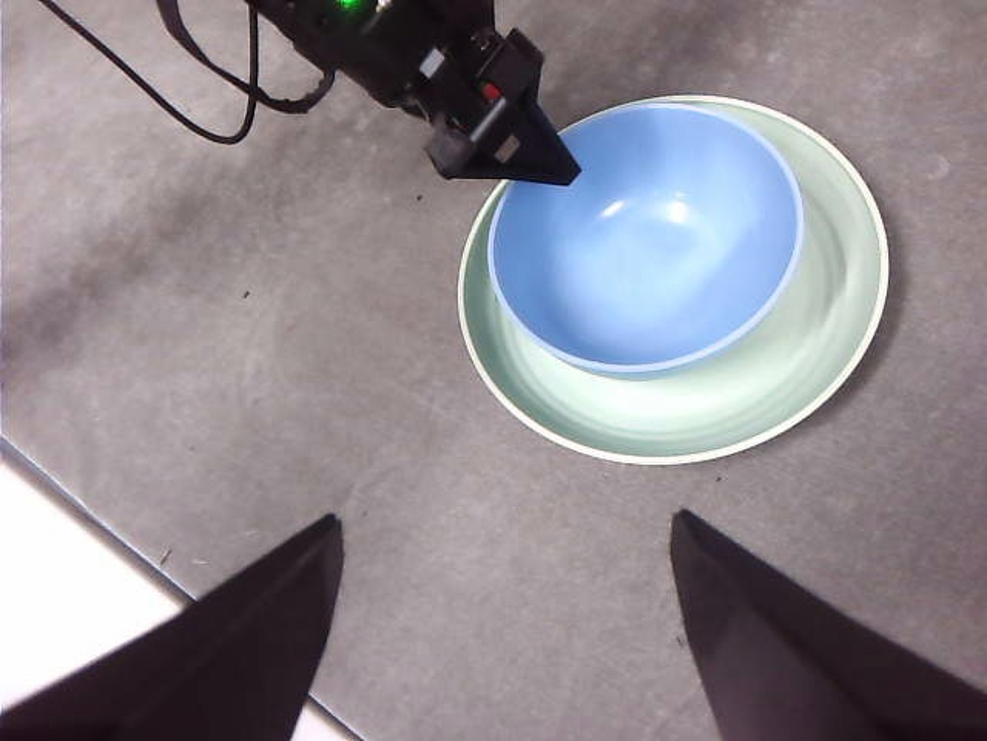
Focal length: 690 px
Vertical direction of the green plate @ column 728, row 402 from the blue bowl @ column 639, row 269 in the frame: down
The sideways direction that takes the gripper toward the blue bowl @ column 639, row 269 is right.
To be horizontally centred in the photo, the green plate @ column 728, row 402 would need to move left.
